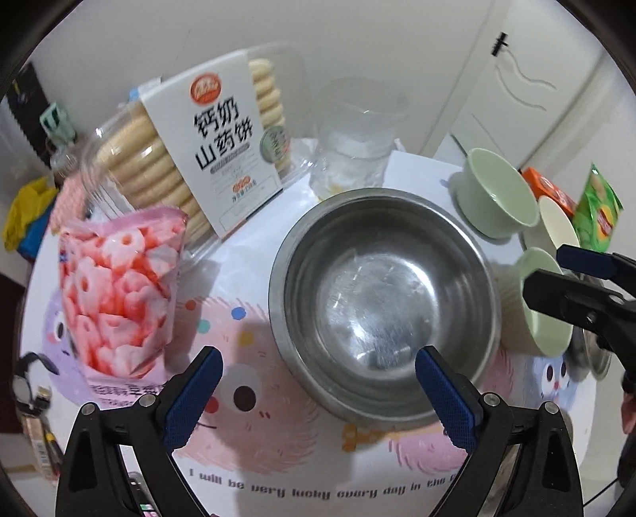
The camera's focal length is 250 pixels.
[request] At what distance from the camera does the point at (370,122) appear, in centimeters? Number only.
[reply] 13.7
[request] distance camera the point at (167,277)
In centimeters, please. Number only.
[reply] 11.3
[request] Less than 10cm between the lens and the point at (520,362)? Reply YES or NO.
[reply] NO.
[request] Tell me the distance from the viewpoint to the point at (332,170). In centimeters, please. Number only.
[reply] 19.5
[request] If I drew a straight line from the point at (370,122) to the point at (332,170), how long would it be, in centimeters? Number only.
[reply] 6.3
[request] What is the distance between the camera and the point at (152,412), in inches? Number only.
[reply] 2.2
